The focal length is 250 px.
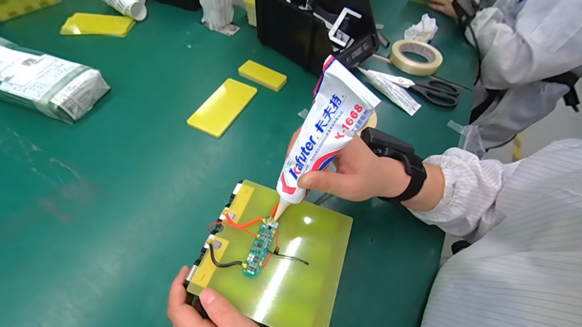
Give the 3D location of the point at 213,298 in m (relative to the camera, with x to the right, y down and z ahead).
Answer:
(-0.073, 0.127, 0.236)

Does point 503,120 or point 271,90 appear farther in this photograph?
point 503,120

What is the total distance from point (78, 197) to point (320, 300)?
36.8 cm

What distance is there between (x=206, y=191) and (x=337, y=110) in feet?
0.86

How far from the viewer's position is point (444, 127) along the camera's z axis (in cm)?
48.9

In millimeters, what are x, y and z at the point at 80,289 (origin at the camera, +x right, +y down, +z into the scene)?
(-254, 153, 304)

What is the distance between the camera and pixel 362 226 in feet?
1.20

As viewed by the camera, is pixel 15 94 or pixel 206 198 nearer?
pixel 206 198

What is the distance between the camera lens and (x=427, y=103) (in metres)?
0.51

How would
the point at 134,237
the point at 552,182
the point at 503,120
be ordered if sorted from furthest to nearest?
the point at 503,120 → the point at 134,237 → the point at 552,182

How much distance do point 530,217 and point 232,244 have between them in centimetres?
30.6

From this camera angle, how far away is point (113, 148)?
41.4 centimetres

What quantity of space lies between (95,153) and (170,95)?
6.40 inches

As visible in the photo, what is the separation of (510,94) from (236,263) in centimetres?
88.8

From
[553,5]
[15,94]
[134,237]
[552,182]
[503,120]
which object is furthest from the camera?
[503,120]

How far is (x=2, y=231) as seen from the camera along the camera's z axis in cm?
33.3

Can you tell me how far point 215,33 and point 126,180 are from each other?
1.346 feet

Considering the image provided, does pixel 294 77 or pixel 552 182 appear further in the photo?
pixel 294 77

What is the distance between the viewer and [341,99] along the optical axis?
19.0cm

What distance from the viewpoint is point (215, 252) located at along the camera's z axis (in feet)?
0.88

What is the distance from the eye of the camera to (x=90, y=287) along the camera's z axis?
306 millimetres

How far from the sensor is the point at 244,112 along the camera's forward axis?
0.47m

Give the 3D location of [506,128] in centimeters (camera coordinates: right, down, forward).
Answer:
(66.8, -11.0, 78.1)
